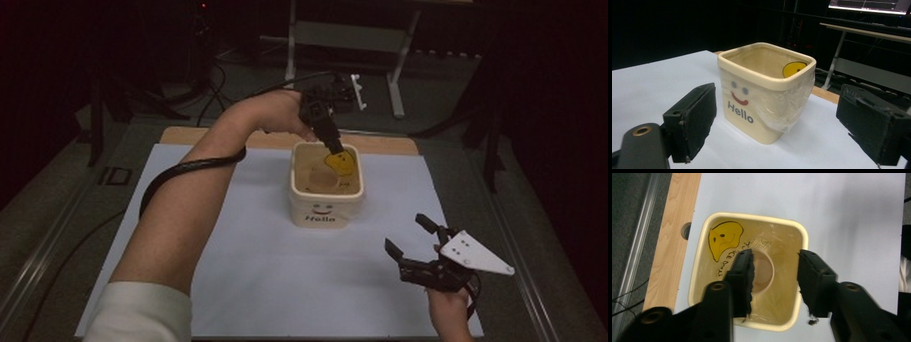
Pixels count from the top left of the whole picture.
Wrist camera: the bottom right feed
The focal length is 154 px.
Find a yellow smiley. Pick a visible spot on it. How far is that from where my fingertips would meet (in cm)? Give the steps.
Where the fingertips would meet: pixel (774, 267), depth: about 11.4 cm
Yellow smiley: pixel (725, 238), depth: about 26.7 cm
Ahead = object depth - fingertip depth = 26.7 - 11.4 = 15.3 cm
Right of the fingertips: about -7.3 cm
Down from the fingertips: about -4.2 cm
Total distance = sqrt(ahead^2 + right^2 + down^2) = sqrt(15.3^2 + (-7.3)^2 + (-4.2)^2) = 17.5 cm
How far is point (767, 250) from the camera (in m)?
0.31
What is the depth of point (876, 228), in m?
0.35
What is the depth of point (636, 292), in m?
1.05
